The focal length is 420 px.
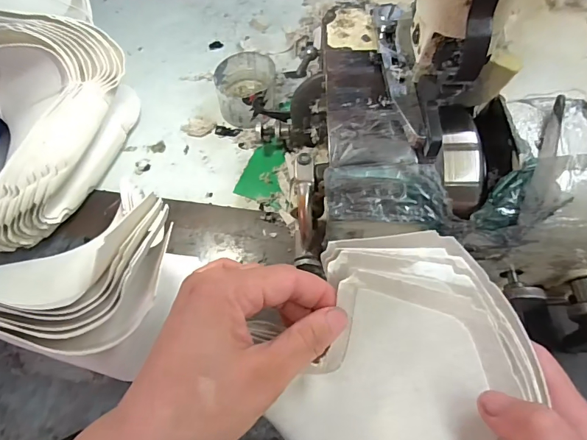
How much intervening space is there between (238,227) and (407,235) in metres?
0.213

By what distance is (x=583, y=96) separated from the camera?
31.1 cm

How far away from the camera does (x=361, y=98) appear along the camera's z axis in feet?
1.053

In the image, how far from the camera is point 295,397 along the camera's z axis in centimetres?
23.1

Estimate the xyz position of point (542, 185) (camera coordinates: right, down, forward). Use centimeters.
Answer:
(16.2, -2.3, 27.8)

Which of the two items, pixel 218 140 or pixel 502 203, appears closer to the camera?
pixel 502 203

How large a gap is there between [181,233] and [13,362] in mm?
181

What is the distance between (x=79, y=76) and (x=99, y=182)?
0.364ft

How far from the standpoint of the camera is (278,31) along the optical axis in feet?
1.816

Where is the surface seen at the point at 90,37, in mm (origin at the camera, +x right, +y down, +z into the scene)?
(-191, -172, 378)

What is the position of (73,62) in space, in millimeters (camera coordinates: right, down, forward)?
(-202, -145, 370)

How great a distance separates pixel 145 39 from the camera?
1.840 ft

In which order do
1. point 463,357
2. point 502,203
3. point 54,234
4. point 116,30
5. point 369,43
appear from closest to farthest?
point 463,357
point 502,203
point 369,43
point 54,234
point 116,30

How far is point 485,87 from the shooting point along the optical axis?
29.6 centimetres

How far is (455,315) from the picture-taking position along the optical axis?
224 millimetres

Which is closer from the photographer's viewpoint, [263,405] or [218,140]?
[263,405]

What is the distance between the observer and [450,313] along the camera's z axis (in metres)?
0.224

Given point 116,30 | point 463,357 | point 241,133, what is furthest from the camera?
point 116,30

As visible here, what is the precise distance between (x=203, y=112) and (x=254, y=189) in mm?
129

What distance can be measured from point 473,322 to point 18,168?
0.365m

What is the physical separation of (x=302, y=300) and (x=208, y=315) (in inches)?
2.14

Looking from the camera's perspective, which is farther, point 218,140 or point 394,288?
point 218,140

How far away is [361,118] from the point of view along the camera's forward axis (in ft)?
0.999
